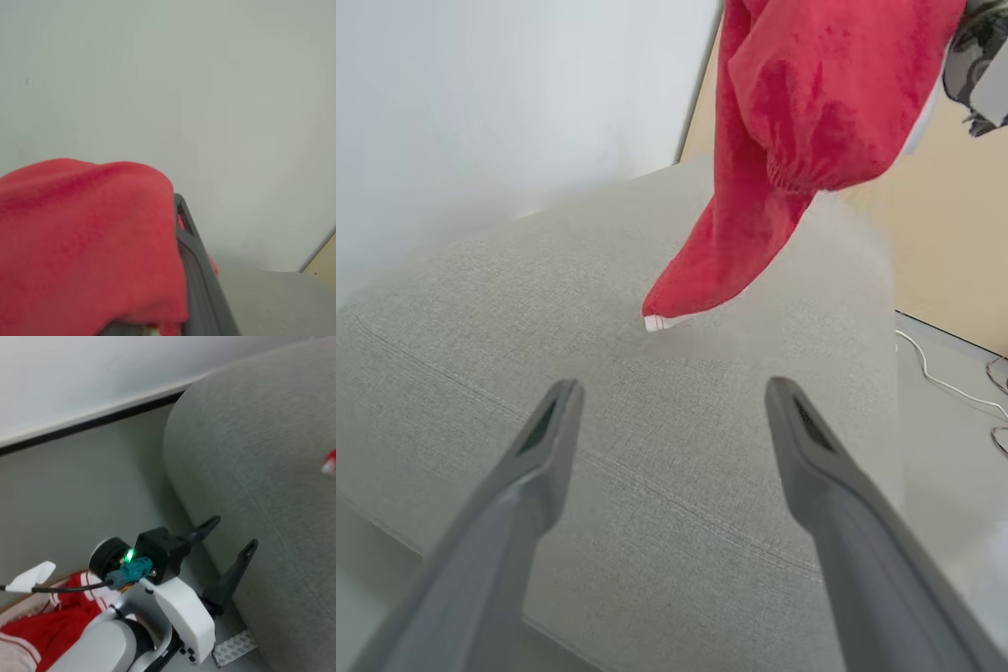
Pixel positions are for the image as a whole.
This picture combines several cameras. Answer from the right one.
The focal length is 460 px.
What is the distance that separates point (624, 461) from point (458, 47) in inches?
25.18

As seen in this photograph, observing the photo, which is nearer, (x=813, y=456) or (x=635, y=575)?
(x=813, y=456)

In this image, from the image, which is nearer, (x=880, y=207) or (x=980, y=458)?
(x=980, y=458)

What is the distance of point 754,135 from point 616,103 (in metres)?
0.980

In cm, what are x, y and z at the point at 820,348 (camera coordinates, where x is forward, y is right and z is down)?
(49.1, 15.8, 1.4)

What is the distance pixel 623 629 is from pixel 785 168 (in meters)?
0.356

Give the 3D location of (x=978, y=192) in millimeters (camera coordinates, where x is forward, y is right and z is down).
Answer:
(1360, 906, -424)

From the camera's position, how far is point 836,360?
1.602 feet

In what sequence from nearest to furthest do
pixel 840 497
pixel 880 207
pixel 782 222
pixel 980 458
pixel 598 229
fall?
pixel 840 497
pixel 782 222
pixel 598 229
pixel 980 458
pixel 880 207

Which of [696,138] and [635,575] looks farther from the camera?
[696,138]

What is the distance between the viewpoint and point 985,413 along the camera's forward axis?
1.230 metres

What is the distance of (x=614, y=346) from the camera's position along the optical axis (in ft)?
1.334

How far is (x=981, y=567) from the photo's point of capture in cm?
79.0

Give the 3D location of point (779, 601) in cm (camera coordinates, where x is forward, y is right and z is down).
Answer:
(31.6, 7.7, 19.0)

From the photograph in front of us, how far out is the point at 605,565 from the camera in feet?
1.107

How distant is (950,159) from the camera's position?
4.447 feet

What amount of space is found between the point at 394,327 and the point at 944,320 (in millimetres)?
1659

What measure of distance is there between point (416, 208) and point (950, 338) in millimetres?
1633

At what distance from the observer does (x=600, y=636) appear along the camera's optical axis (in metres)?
0.372

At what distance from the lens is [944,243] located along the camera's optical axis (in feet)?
4.784

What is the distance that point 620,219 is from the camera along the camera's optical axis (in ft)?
2.005

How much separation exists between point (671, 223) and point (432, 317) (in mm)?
356

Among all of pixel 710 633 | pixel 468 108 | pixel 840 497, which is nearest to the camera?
pixel 840 497
